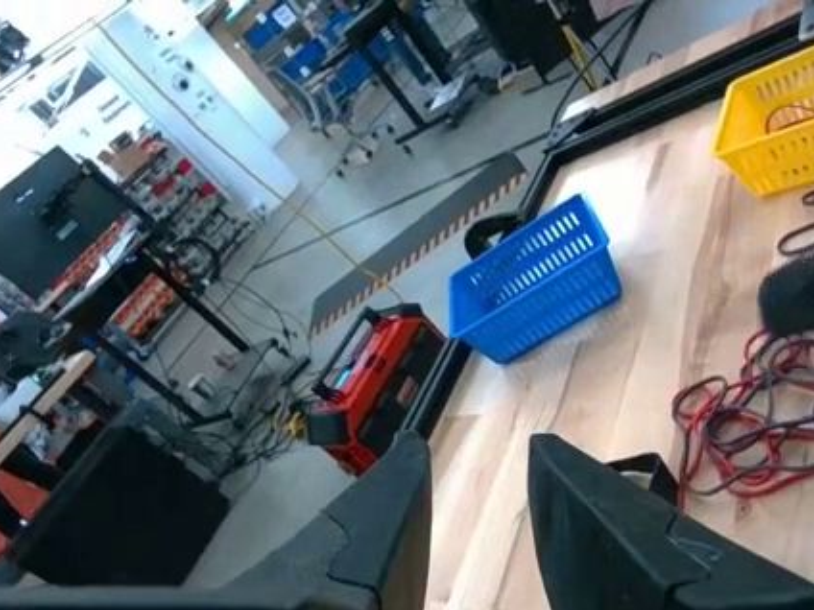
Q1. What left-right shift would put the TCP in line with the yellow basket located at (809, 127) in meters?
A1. 0.253 meters to the right

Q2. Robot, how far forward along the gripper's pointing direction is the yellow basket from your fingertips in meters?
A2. around 0.354 meters

